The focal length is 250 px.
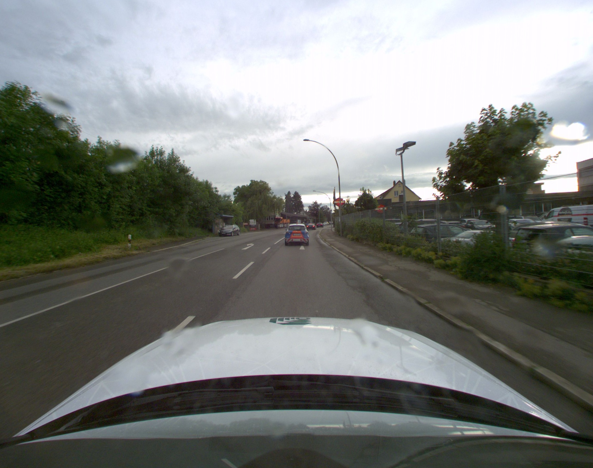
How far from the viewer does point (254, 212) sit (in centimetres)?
6846

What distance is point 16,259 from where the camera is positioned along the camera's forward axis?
883 cm

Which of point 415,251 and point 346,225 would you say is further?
point 346,225

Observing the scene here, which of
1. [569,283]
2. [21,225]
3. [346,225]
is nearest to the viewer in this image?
[569,283]

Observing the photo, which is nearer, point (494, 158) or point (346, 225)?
point (494, 158)

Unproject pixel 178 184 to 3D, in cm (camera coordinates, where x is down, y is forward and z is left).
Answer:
(-469, 2337, 1135)

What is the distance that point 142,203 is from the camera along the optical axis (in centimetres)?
2176

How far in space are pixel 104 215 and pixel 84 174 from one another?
2.96m

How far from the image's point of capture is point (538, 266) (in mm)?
5196

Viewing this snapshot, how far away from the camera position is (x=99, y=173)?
14.8 meters

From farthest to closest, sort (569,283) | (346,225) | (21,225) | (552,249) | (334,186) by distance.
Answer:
(334,186) → (346,225) → (21,225) → (552,249) → (569,283)

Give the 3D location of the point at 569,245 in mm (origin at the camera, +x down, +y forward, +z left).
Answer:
(199, 4950, -5137)

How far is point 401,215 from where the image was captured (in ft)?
33.6

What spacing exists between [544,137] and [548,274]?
629cm

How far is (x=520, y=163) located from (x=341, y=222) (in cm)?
1801

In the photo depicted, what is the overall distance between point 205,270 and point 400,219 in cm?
758

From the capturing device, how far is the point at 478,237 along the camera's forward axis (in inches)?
240

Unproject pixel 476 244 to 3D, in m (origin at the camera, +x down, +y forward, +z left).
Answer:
(0.24, 6.15, -4.26)

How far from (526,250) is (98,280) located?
1102cm

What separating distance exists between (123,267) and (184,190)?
16.3 metres

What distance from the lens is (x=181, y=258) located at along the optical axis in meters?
11.4

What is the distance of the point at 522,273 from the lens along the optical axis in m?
5.35

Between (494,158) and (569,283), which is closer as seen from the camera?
(569,283)
